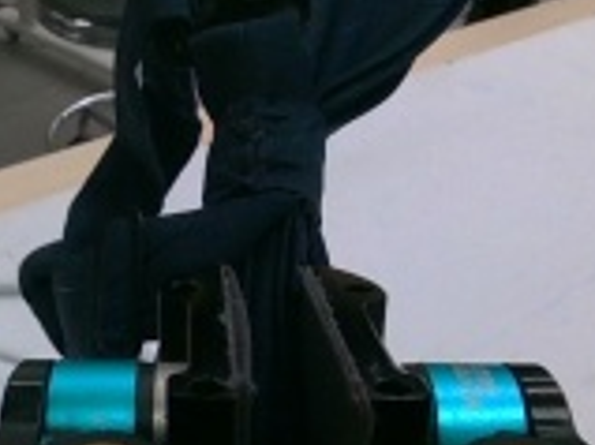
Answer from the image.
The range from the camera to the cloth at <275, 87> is 10.1 centimeters.
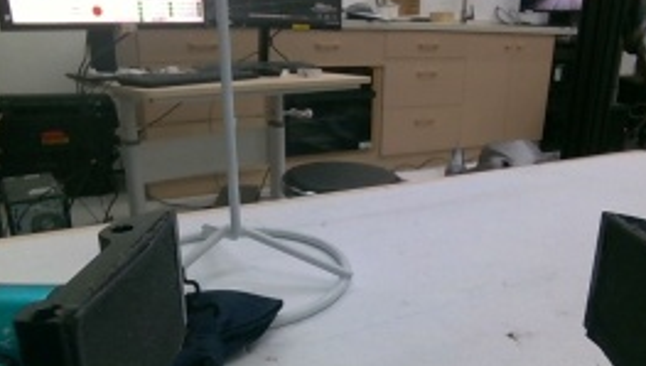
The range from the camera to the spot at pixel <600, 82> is 154.5 centimeters.
